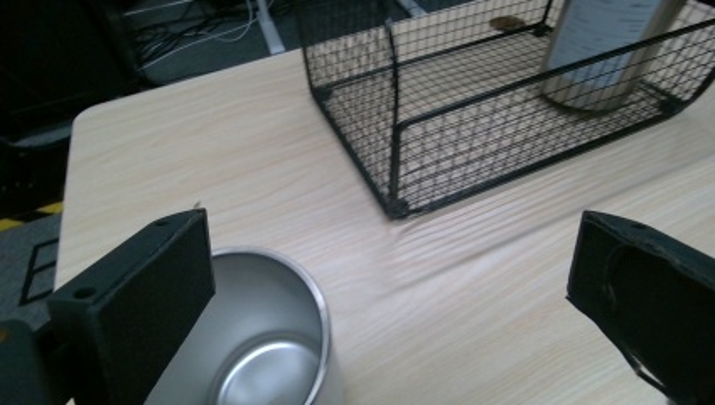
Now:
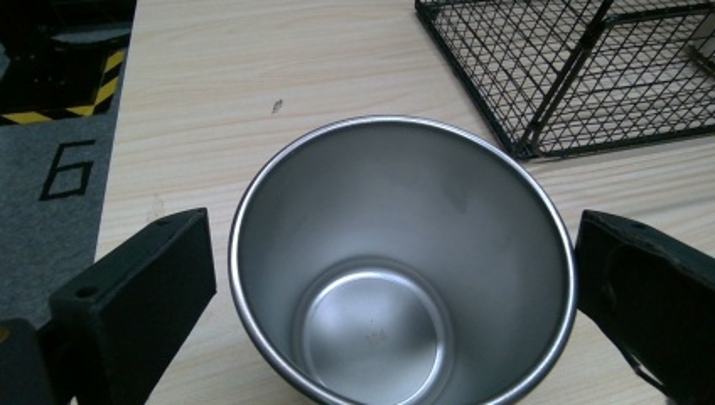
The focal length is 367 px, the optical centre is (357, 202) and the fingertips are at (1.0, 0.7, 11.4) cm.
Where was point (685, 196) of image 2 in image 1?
[533, 223]
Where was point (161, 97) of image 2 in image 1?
[96, 219]
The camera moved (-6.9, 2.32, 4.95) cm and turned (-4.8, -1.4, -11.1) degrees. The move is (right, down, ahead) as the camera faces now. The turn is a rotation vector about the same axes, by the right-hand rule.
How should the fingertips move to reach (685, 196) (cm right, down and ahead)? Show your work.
In image 1: (533, 223)
Lens distortion: small
Without the rotation = (533, 223) rotated by (4.8, 1.4, 11.1) degrees = (539, 227)
Disparity in x = 539 - 685 = -146 px
Pixels from centre = 539 - 357 = 182 px
Depth = (focal length * move right - pixels from centre * move ahead) / disparity = (367 * (-6.9) - 182 * 4.95) / (-146) = (-2532.3 - 900.9) / (-146) = -3433.2 / (-146) = 23.5 cm
Right of the camera: about 21.2 cm
Down from the camera: about -0.4 cm
From the fingertips = (right, down, depth) - fingertips = (21.2, -0.4, 23.5) - (1.0, 0.7, 11.4) = (20.2, -1.1, 12.1) cm
Would closing now pinch that exact spot? no
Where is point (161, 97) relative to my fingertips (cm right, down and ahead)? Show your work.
In image 1: (96, 219)
Lens distortion: small
Without the rotation = (96, 219) rotated by (4.8, 1.4, 11.1) degrees = (112, 139)
Disparity in x = 112 - 161 = -49 px
Pixels from centre = 112 - 357 = -245 px
Depth = (focal length * move right - pixels from centre * move ahead) / disparity = (367 * (-6.9) - (-245) * 4.95) / (-49) = (-2532.3 - (-1212.75)) / (-49) = -1319.55 / (-49) = 26.9 cm
Right of the camera: about -14.5 cm
Down from the camera: about -7.8 cm
From the fingertips = (right, down, depth) - fingertips = (-14.5, -7.8, 26.9) - (1.0, 0.7, 11.4) = (-15.5, -8.5, 15.5) cm
Would closing now pinch that exact spot? no
